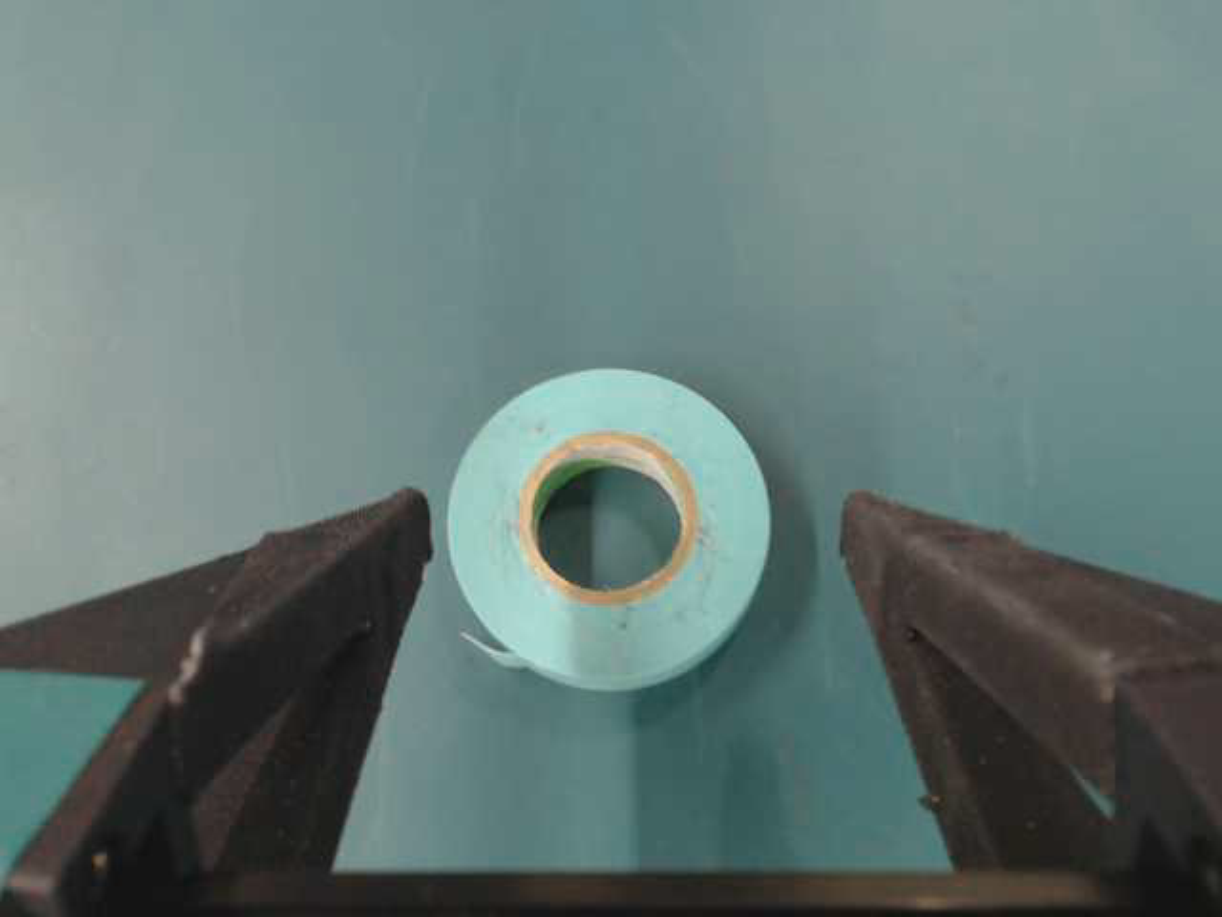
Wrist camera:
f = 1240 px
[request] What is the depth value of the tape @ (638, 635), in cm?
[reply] 19.8cm
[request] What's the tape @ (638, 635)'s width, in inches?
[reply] 2.1in
